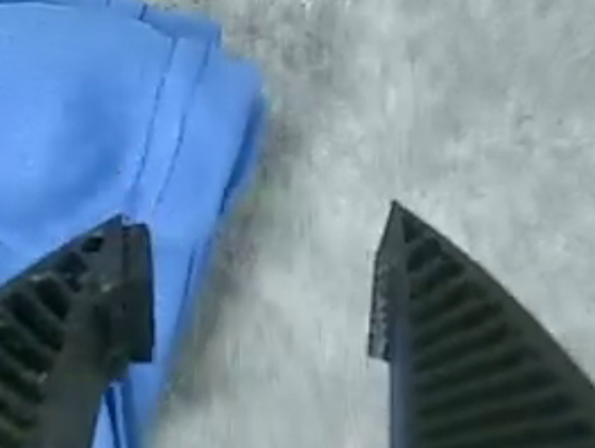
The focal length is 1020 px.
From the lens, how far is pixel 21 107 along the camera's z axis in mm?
188

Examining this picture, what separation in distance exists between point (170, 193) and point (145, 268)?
0.069m

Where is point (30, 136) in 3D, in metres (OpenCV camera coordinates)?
(-0.050, -0.016, 0.190)

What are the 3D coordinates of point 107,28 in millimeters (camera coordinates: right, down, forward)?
(-35, -36, 187)

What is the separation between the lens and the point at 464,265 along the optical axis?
12.3cm

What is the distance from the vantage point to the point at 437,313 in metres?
0.114

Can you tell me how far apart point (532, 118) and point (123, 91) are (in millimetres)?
86

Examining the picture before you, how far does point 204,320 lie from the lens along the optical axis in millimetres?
223

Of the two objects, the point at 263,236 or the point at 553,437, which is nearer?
the point at 553,437

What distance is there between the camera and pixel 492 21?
21.0 centimetres

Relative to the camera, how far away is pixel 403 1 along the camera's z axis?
8.15 inches

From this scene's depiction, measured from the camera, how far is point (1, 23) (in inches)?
7.26

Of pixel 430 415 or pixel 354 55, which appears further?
pixel 354 55

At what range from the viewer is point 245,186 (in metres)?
0.210

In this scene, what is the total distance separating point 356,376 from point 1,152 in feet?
0.299

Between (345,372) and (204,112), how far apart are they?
0.070 meters

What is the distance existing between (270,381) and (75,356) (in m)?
0.121

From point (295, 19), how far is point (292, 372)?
7.6 cm

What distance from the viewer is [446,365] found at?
10.5cm

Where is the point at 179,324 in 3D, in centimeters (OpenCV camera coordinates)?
(-2.4, 2.0, 20.7)
